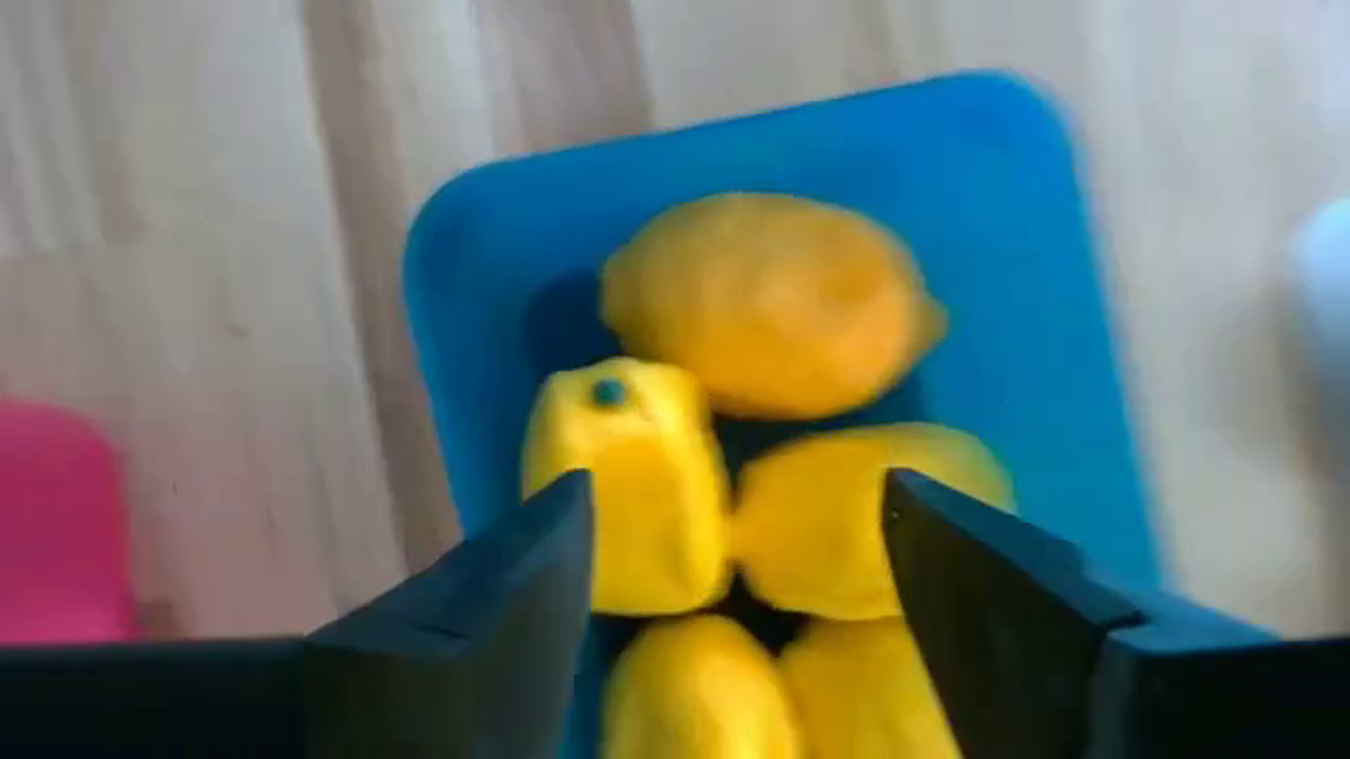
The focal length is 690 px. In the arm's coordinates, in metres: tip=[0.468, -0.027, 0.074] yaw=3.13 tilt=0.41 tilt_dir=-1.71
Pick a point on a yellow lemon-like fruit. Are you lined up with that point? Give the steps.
Yellow lemon-like fruit: pixel (808, 545)
Spot straight below the gripper: (731, 479)
Error right in the image ~ 0.016 m
Error up in the image ~ -0.014 m
Image right, in the arm's axes = (cos(yaw), sin(yaw)) = (cos(3.13), sin(3.13)) = (-1.000, 0.012)
Image up, in the arm's axes = (-sin(yaw), cos(yaw)) = (-0.012, -1.000)
Move = error right * image right + error up * image up = 0.016 * (-1.000, 0.012) + (-0.014) * (-0.012, -1.000) = (-0.016, 0.014) m
New position = tip + move = (0.468, -0.027) + (-0.016, 0.014) = (0.452, -0.013) m
Distance to move = sqrt((-0.016)**2 + 0.014**2) = 0.021 m
Lined up (within 0.02 m)? 0.021 >= 0.02, so no
